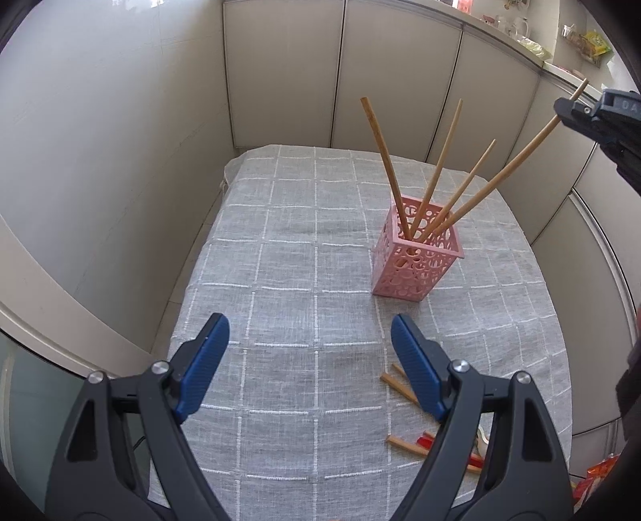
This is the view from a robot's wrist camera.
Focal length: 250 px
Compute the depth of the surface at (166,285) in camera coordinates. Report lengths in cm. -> Estimated at 54.4 centimetres.
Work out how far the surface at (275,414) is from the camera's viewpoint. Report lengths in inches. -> It's roughly 7.3 inches from the lens.
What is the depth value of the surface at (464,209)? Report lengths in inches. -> About 8.0 inches from the camera.
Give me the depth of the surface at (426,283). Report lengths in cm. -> 24.2 centimetres, roughly.
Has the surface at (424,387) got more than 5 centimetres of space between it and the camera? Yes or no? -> yes
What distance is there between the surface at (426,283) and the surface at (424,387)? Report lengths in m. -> Approximately 0.193 metres.
